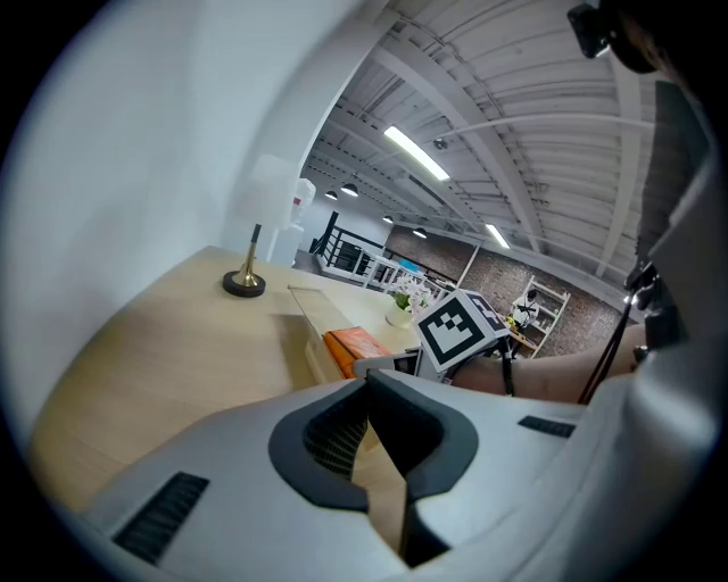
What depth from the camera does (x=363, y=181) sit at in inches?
171.25

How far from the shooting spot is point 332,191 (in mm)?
4457

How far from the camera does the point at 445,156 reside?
2189mm

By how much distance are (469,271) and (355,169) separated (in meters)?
3.927

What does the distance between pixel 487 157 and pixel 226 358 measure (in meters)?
2.671

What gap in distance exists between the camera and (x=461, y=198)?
3.222 meters

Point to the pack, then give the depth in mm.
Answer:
[355, 343], 278 mm

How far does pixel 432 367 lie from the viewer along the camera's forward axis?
0.166 meters

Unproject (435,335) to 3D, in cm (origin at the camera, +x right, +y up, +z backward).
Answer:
(7.4, -4.8, -17.3)

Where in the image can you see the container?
(309,304)

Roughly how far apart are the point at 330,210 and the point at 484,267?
449.0cm

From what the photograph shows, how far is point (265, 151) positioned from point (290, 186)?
659 mm

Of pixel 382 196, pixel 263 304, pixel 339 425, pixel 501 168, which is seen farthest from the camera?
pixel 382 196

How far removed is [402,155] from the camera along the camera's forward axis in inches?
99.37

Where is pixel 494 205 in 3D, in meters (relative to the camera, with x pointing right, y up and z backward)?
(2.594, 1.740, -2.786)

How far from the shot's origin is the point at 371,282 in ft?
12.511

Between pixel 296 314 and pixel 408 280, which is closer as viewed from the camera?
pixel 296 314

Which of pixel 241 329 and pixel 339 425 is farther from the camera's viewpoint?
pixel 241 329

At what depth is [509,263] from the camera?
11.659ft
